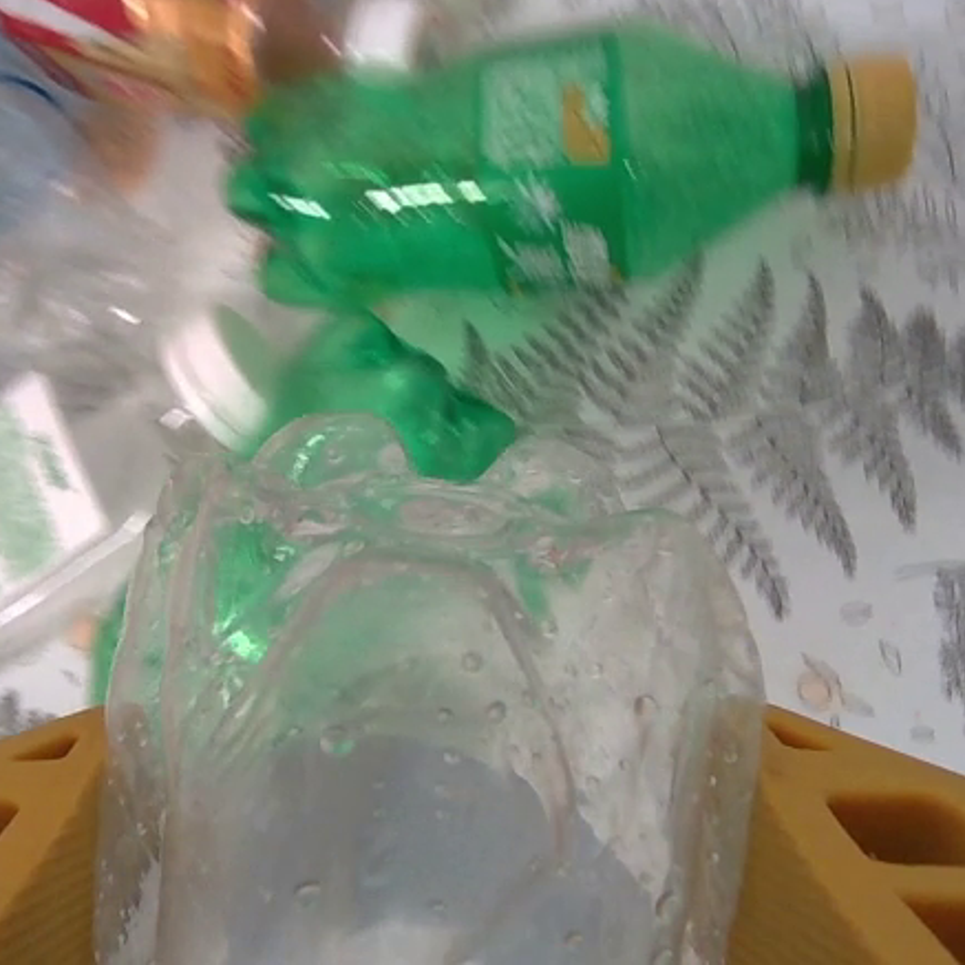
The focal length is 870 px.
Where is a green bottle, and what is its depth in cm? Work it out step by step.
Location: (581, 157)
Edge pixels: (250, 221), (914, 97)
Size in pixels = √((914 − 250)² + (221 − 97)²) = 675 px
Real size ≈ 15.5 cm
Depth = focal length × real size / size in pixels = 870 × 15.5 / 675 = 20.0 cm
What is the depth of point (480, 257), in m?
0.208
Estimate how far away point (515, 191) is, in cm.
19.5
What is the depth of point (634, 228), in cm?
19.5
